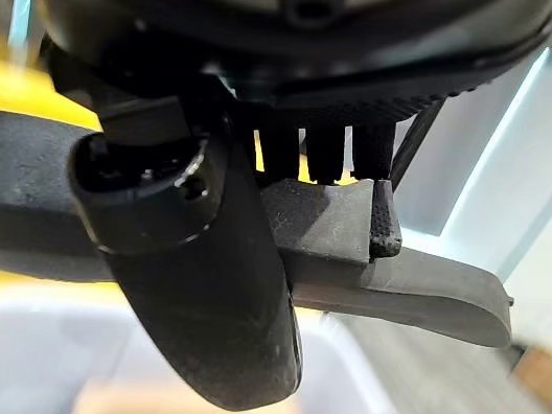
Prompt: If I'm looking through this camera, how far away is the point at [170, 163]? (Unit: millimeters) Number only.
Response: 65

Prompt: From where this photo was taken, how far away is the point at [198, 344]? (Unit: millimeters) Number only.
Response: 91

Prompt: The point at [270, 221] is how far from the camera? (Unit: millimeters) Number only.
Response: 102

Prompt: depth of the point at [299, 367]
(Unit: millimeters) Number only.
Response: 120

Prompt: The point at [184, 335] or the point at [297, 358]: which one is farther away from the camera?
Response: point at [297, 358]

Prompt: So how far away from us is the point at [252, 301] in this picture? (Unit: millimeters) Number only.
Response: 86

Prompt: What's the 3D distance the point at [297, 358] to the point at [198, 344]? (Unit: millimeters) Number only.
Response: 42

